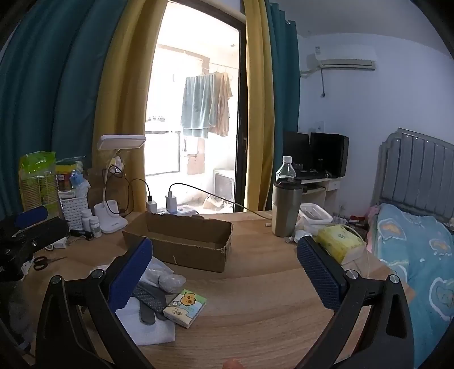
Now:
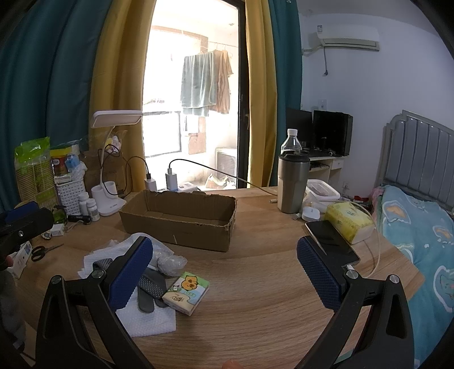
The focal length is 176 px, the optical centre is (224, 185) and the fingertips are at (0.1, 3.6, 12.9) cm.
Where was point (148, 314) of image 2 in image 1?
[150, 326]
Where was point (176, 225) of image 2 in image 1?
[176, 247]
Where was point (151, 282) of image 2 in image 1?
[153, 298]
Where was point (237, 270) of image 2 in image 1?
[232, 289]
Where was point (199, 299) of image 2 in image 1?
[197, 313]
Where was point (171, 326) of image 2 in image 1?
[171, 336]
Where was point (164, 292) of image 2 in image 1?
[164, 307]
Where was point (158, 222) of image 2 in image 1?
[159, 243]
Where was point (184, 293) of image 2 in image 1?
[183, 308]
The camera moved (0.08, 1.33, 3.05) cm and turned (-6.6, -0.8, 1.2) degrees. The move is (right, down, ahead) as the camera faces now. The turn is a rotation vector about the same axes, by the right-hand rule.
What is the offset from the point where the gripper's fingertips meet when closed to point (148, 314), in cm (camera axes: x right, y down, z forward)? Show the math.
Match in image 1: (150, 326)
Lens distortion: too large to triangulate
Depth ≈ 18.3 cm
Right of the camera ≈ -10.9 cm
Down from the camera ≈ 18.6 cm
From the fingertips = (right, down, depth) - fingertips = (-10.9, 18.6, 18.3) - (0.1, 3.6, 12.9) = (-11.0, 15.0, 5.4) cm
Is that point where the fingertips would close? no
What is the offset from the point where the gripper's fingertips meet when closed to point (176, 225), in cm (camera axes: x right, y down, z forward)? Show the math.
Match in image 1: (176, 247)
Lens distortion: small
Without the rotation = (176, 247) rotated by (6.6, 0.8, -1.2) degrees = (181, 226)
Disparity in x = 181 - 176 = 5 px, too small to triangulate
Depth ≈ 32.0 cm
Right of the camera ≈ -9.1 cm
Down from the camera ≈ 7.7 cm
From the fingertips = (right, down, depth) - fingertips = (-9.1, 7.7, 32.0) - (0.1, 3.6, 12.9) = (-9.2, 4.1, 19.1) cm
Is that point where the fingertips would close? no
